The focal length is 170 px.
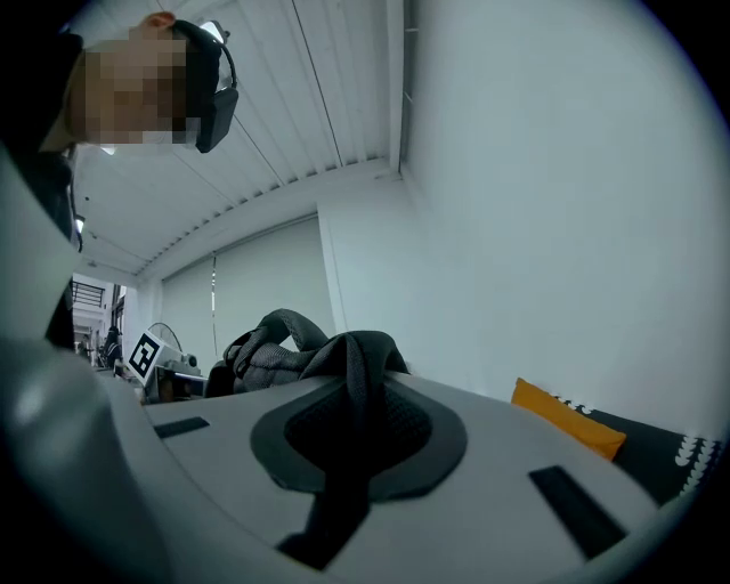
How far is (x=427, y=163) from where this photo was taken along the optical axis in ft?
3.536

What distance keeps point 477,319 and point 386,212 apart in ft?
3.908

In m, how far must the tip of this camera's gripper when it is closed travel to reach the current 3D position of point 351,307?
1.318

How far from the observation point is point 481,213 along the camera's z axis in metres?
0.718

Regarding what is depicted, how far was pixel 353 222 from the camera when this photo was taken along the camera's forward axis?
1.553m

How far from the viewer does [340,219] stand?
157.3 cm

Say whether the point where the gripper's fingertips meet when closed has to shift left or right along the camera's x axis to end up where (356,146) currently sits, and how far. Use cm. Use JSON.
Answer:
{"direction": "left", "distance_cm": 8.6}

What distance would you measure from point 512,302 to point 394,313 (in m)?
0.858

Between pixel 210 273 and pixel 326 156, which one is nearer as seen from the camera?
pixel 326 156

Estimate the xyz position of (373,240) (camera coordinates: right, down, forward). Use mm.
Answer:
(60, -438, 1500)

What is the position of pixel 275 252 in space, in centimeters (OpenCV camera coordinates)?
(-99.4, -40.0, 173.2)

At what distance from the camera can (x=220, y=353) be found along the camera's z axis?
163.1 centimetres

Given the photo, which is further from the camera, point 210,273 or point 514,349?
point 210,273

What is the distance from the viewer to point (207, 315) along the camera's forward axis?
174.5cm

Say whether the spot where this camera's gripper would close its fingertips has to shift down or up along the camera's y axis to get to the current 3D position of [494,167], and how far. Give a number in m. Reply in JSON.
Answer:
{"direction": "up", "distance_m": 0.563}

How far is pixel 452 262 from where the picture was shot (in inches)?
45.21

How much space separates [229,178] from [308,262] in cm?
116.7

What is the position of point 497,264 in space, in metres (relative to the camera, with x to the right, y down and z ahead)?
(0.621, -0.120, 0.701)

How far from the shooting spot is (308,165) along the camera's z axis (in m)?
1.383

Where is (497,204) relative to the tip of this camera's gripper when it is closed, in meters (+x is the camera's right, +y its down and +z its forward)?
(0.573, -0.419, 0.490)

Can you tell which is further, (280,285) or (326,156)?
(280,285)

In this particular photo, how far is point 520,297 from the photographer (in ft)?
1.943

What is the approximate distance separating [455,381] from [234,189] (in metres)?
2.726

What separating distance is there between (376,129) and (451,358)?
6.530ft

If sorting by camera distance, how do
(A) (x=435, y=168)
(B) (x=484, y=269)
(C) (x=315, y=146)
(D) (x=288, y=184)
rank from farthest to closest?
1. (D) (x=288, y=184)
2. (C) (x=315, y=146)
3. (A) (x=435, y=168)
4. (B) (x=484, y=269)

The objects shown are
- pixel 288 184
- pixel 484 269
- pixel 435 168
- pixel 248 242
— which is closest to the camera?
pixel 484 269

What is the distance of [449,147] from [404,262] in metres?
0.901
